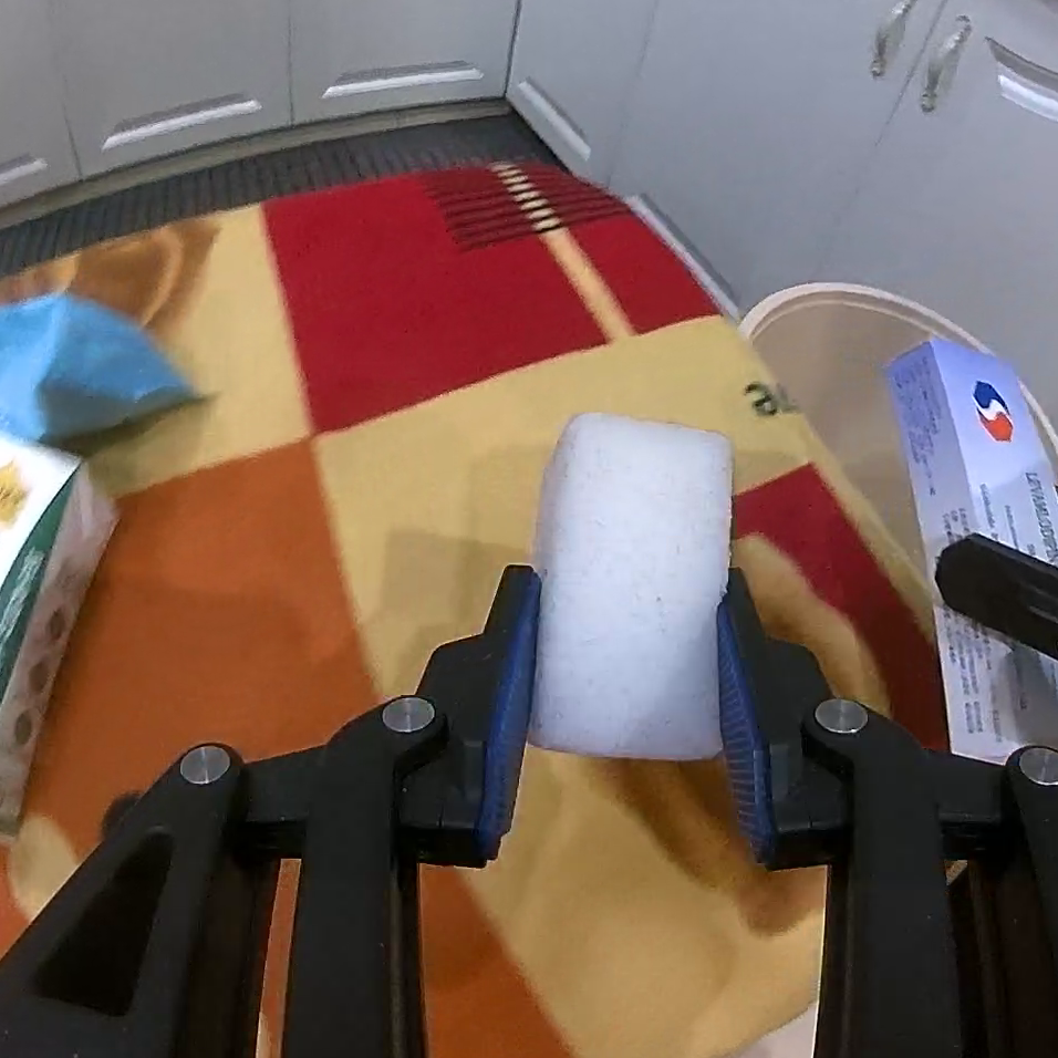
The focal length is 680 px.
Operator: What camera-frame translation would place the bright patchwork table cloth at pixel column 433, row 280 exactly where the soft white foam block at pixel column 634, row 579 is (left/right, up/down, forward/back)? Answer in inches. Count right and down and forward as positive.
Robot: 3.3, 3.5, -7.0
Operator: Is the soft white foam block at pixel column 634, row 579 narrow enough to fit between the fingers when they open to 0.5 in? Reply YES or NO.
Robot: NO
